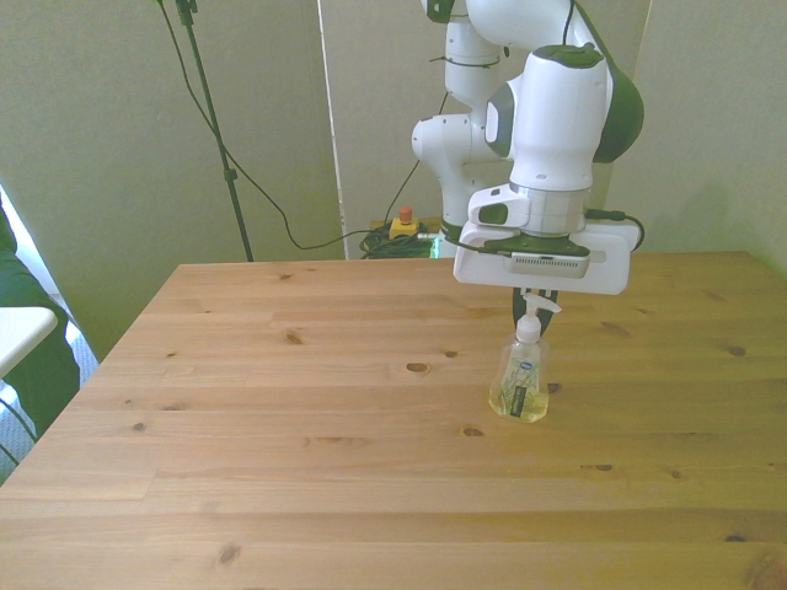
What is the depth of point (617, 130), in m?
0.547
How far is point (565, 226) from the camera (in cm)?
51.0
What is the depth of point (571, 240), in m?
0.537
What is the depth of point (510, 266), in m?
0.565
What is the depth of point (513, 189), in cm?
52.2
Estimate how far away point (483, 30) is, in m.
0.680
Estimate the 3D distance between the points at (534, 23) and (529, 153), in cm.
26.7
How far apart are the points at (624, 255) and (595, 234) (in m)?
0.040
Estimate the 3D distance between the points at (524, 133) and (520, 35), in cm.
26.2
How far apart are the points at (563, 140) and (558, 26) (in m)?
0.260
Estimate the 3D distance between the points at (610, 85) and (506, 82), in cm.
11.6
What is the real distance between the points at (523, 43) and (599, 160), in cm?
21.8
